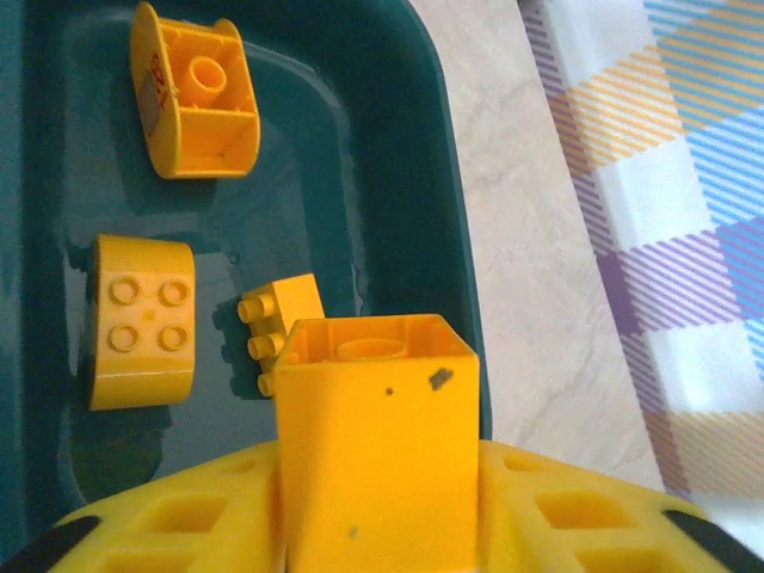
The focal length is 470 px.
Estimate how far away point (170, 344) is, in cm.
15.7
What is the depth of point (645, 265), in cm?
46.7
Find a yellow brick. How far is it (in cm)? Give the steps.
Pixel: (375, 429)
Opposite edges: (278, 442), (479, 442)
Span in pixels = 479 - 278 = 201 px
True span ≈ 3.1 cm
Depth = focal length × true span / span in pixels = 470 × 3.1 / 201 = 7.2 cm
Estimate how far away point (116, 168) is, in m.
0.182
